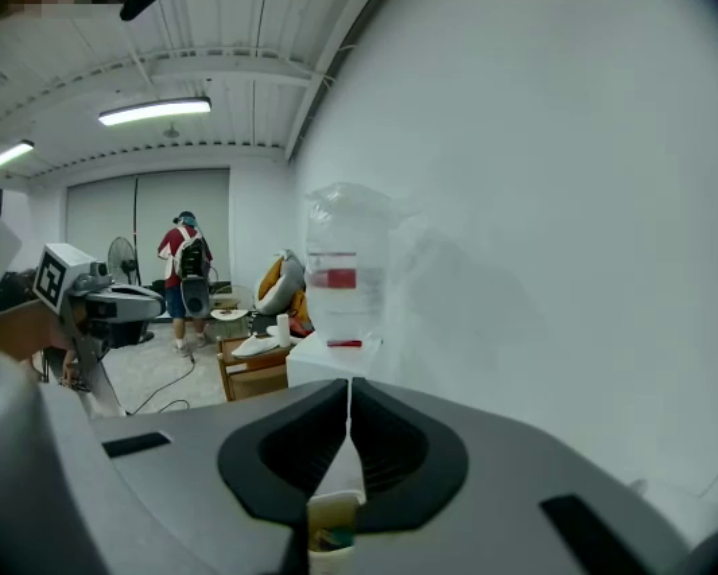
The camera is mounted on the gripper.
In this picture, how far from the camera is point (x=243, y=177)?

2.791 meters.

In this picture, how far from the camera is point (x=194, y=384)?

1.449 meters.

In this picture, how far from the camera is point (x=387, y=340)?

0.929 meters.

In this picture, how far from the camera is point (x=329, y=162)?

1.501 meters.

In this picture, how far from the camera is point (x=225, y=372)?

0.822 meters.

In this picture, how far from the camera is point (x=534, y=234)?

0.360 meters.

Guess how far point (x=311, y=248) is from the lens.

Roughly 0.612 meters from the viewpoint.

